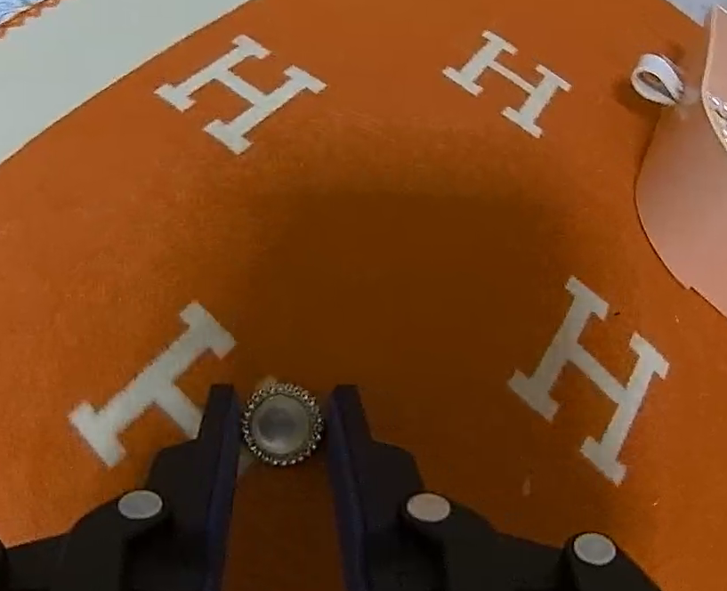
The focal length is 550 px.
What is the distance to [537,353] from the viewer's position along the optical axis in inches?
5.84

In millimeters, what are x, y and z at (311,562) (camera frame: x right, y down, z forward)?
(-10, 61, 114)

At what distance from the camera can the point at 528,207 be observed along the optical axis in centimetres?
17.2

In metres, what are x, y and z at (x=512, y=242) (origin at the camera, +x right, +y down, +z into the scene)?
(0.047, -0.016, 0.165)

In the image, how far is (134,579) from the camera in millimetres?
62

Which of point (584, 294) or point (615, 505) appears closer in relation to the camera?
point (615, 505)

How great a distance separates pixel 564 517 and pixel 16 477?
138 millimetres

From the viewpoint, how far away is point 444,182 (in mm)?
170

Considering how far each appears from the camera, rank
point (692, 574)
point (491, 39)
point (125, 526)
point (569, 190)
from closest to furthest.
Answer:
point (125, 526)
point (692, 574)
point (569, 190)
point (491, 39)

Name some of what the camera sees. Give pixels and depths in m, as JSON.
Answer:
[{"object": "round pearl brooch", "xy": [281, 425], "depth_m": 0.125}]

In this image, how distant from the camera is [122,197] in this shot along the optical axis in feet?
0.487

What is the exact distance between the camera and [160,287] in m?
0.138

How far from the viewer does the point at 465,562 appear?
7.1cm

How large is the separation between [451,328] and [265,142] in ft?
0.266

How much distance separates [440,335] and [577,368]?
0.139 feet

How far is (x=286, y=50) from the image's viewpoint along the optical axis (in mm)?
189

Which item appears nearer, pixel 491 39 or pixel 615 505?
pixel 615 505

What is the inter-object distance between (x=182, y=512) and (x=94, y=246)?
0.093 metres
